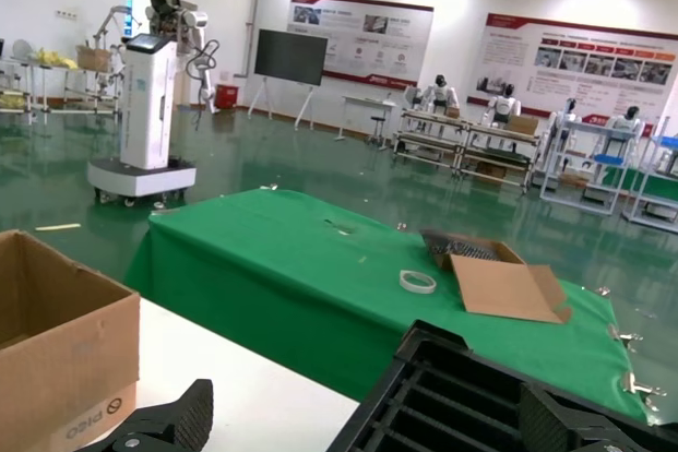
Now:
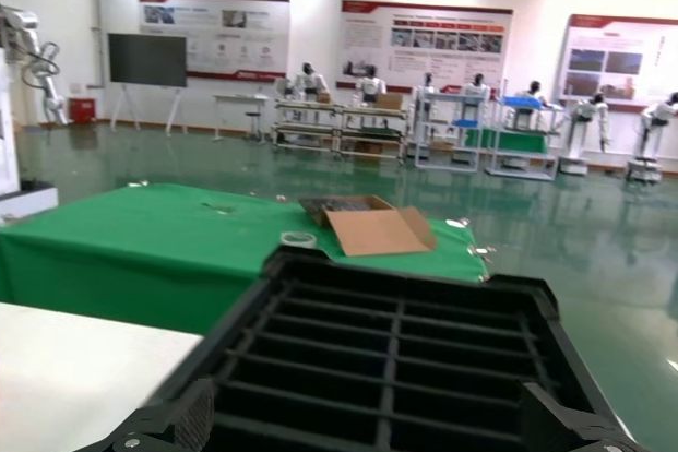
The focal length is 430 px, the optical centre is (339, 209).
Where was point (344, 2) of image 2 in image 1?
[490, 16]
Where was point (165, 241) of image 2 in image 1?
[288, 258]
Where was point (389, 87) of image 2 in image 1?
[524, 109]
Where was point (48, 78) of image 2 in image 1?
[206, 70]
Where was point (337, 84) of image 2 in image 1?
[469, 99]
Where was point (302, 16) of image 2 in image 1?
[444, 27]
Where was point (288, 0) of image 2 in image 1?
[432, 9]
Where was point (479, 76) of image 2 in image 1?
[634, 109]
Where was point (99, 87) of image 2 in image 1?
[244, 77]
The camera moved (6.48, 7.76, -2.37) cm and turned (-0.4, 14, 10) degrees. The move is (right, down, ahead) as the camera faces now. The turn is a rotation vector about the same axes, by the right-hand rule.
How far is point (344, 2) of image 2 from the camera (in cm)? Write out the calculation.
In image 1: (490, 16)
Lens distortion: small
Without the rotation = (490, 16) rotated by (0.4, -14, -10) degrees = (346, 7)
Shift in y = 7 - 2 = 5 px, too small to triangulate
Depth by eye ~ 685.7 cm
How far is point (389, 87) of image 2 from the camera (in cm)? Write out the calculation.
In image 1: (524, 109)
Lens distortion: small
Without the rotation = (524, 109) rotated by (0.4, -14, -10) degrees = (391, 93)
Shift in y = 93 - 87 = 6 px, too small to triangulate
Depth by eye ~ 702.8 cm
